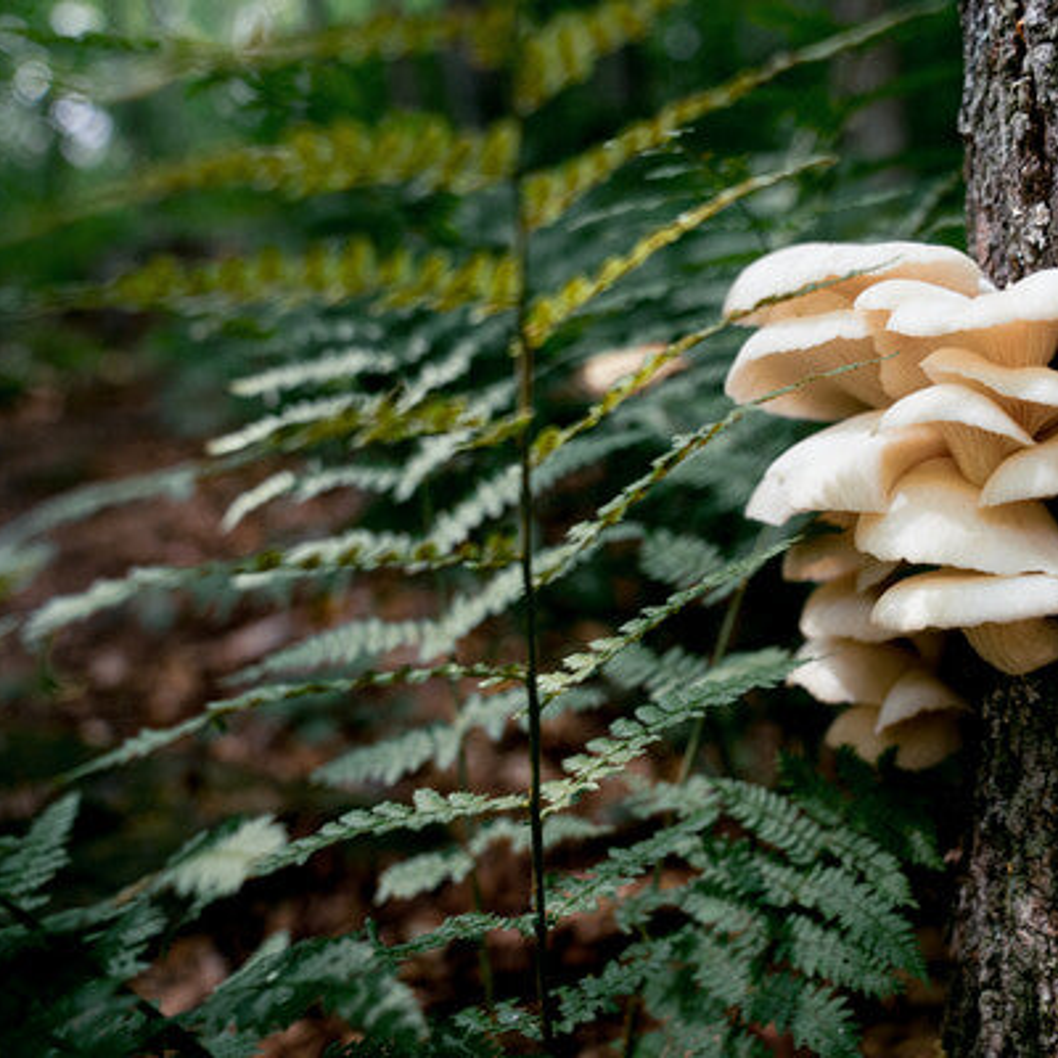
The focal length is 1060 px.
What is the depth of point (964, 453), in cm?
38.4
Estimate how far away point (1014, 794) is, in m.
0.400
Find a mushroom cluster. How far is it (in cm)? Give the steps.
Position in the image: (927, 466)
Opposite edges: (921, 244), (932, 763)
Size in the image = √((932 - 921)² + (763 - 244)²) = 519 px
True size ≈ 18.6 cm
Distance = focal length × true size / size in the image = 1060 × 18.6 / 519 = 38.0 cm
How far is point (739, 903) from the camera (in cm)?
41.4
